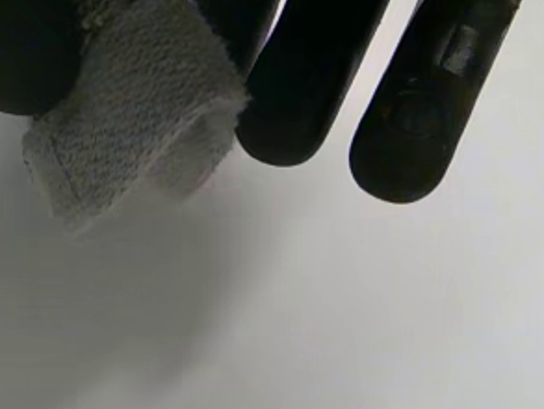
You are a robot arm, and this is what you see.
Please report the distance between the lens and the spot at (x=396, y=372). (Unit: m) around 0.322 m
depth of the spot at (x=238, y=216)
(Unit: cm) around 30.0 cm
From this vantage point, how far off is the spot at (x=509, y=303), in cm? around 37.5 cm
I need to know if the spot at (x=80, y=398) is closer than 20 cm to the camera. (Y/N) N
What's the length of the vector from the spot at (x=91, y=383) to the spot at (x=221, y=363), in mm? around 52 mm
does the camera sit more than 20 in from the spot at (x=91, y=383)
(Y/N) N
